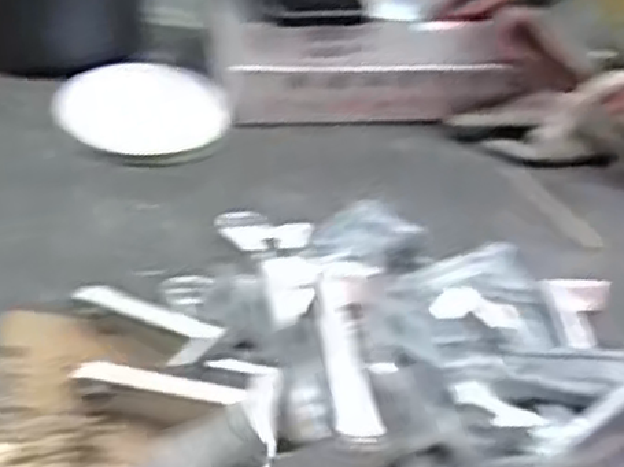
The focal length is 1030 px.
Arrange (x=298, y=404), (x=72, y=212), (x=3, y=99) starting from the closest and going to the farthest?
(x=298, y=404), (x=72, y=212), (x=3, y=99)

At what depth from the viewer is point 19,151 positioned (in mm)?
708

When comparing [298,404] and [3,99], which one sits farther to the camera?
[3,99]

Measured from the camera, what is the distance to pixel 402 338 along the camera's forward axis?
0.530 metres

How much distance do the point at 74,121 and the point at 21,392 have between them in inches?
10.09

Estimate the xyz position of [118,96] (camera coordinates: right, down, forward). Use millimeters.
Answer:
(-142, -101, 751)

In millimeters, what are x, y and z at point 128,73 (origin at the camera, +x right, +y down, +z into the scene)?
(-139, -121, 771)

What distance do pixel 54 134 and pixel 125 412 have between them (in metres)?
0.277

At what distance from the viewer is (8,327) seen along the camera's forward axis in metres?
0.564

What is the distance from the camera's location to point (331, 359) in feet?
1.489

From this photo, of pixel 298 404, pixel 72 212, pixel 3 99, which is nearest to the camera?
pixel 298 404

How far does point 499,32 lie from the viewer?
74.7cm

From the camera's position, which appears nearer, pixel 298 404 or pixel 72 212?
pixel 298 404

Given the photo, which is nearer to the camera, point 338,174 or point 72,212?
point 72,212

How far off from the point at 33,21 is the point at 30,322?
32.0 cm

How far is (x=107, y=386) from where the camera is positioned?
51.7cm

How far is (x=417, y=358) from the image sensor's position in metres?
0.521

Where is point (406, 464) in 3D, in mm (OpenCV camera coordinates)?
(42, 105, 475)

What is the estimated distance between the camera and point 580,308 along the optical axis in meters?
0.601

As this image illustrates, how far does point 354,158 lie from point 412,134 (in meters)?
0.052

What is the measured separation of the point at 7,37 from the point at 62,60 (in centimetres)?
4.7

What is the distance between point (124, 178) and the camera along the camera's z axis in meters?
0.699

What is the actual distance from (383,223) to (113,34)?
298 mm
